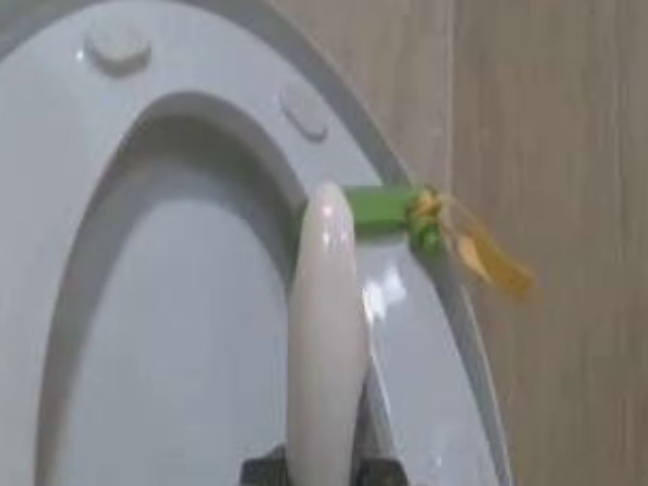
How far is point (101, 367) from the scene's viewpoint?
0.376m

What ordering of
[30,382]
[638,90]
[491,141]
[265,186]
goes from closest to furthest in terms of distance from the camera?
[30,382], [265,186], [638,90], [491,141]

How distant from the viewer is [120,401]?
0.375 metres

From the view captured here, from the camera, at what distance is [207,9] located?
1.684ft

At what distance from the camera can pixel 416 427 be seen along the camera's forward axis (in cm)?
40.6

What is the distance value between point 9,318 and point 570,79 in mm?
679

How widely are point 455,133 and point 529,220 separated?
162 mm

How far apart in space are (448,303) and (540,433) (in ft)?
1.167

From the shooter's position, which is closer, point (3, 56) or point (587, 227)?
point (3, 56)

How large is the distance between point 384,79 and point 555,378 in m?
0.344

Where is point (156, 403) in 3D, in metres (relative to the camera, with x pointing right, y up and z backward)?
(-0.097, -0.069, -0.387)

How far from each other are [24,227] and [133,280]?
8.1 cm

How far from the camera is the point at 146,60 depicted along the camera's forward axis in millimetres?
417

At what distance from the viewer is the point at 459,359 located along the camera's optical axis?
1.462 feet

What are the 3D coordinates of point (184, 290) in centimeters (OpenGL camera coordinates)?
(-8.7, -2.2, -42.0)

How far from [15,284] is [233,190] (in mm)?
168

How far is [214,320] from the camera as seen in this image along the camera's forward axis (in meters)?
0.424

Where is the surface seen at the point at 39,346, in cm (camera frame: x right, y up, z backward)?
(-13.3, -3.6, -31.2)

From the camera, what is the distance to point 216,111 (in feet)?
1.457

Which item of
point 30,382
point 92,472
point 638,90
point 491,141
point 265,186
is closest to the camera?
point 30,382

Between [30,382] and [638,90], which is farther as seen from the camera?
[638,90]

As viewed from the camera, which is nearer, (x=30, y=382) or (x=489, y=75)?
(x=30, y=382)

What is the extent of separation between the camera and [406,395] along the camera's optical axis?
1.349ft
